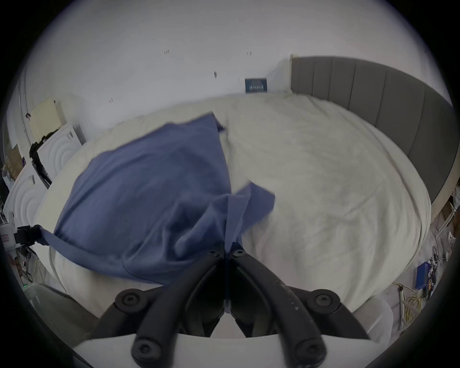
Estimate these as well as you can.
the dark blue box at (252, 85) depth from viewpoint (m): 0.89
